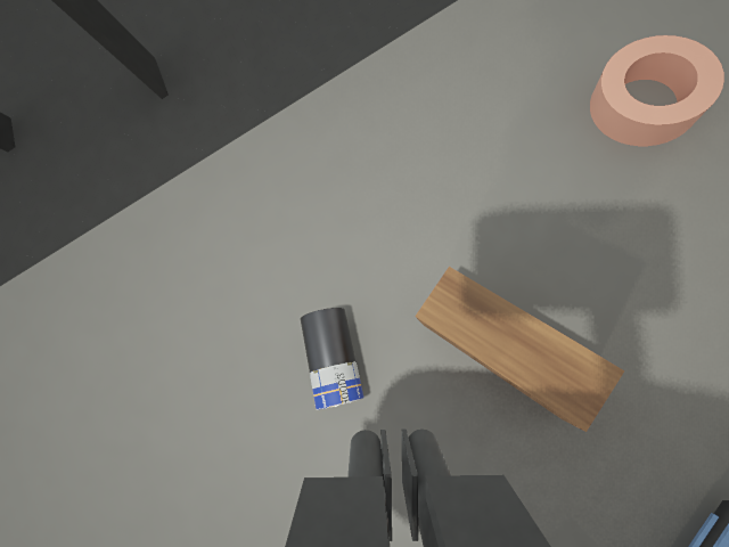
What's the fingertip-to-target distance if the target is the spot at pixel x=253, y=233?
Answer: About 17.2 cm.
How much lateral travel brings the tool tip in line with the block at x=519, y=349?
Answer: 5.6 cm right.
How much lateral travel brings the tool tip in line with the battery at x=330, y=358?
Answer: 2.8 cm left.
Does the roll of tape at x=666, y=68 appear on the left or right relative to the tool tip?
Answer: Right.
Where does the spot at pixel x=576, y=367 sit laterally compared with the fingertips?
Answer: 7.6 cm right.
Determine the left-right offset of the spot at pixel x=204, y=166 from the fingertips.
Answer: 13.1 cm left.
